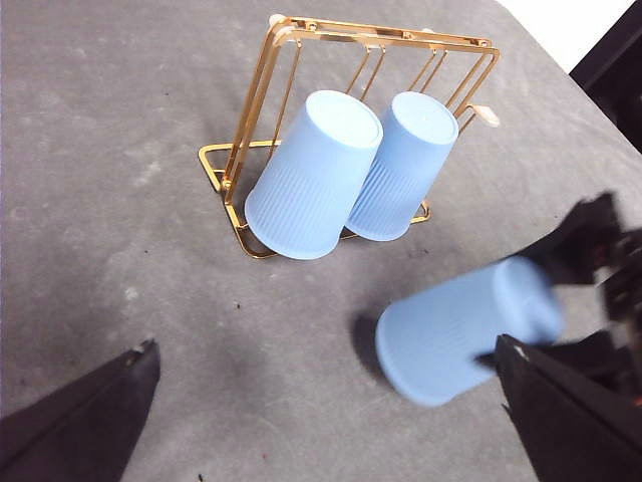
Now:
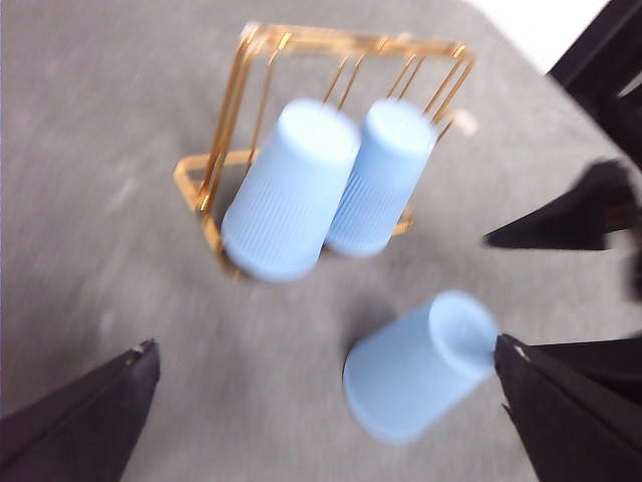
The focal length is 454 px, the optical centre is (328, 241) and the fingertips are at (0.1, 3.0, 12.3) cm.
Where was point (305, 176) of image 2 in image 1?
[329, 161]
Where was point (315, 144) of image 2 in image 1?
[340, 129]
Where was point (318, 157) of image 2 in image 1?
[342, 143]
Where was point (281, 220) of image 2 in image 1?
[303, 203]
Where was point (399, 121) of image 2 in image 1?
[421, 113]
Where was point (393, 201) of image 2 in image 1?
[414, 189]
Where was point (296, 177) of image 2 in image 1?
[320, 161]
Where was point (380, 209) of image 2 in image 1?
[401, 197]
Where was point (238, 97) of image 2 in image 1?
[265, 83]
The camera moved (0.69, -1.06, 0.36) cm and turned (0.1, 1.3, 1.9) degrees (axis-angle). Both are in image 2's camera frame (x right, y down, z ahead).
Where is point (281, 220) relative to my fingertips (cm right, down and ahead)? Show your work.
Match in image 1: (303, 203)
Lens distortion: small
Without the rotation = (303, 203) rotated by (-0.1, -1.3, -1.9) degrees = (291, 205)
Parallax in y = 205 − 220 = -15 px
Pixels from centre = 205 − 241 = -36 px
Depth = (focal length × move down − pixels from centre × move ahead) ÷ parallax = (454 × (-1.06) − (-36) × 0.36) ÷ (-15) = (-481.24 − (-12.96)) ÷ (-15) = -468.28 ÷ (-15) = 31.2 cm
Right of the camera = (x − centre x) × depth ÷ focal length = (281 − 328) × 31.2 ÷ 454 = -3.2 cm
Down from the camera = (y − centre y) × depth ÷ focal length = (220 − 241) × 31.2 ÷ 454 = -1.4 cm
Offset = (right, down, depth) − fingertips = (-3.2, -1.4, 31.2) − (0.1, 3.0, 12.3) = (-3.3, -4.4, 18.9) cm
If I closed now, would that point be between the fingertips? no
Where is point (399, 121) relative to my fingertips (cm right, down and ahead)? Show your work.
Match in image 1: (421, 113)
Lens distortion: small
Without the rotation = (421, 113) rotated by (-0.1, -1.3, -1.9) degrees = (406, 112)
Parallax in y = 112 − 121 = -9 px, too small to triangulate
Estimated depth ≈ 34.6 cm
Right of the camera = (x − centre x) × depth ÷ focal length = (399 − 328) × 34.6 ÷ 454 = 5.4 cm
Down from the camera = (y − centre y) × depth ÷ focal length = (121 − 241) × 34.6 ÷ 454 = -9.1 cm
Offset = (right, down, depth) − fingertips = (5.4, -9.1, 34.6) − (0.1, 3.0, 12.3) = (5.3, -12.1, 22.3) cm
If I closed now, would that point be between the fingertips? no
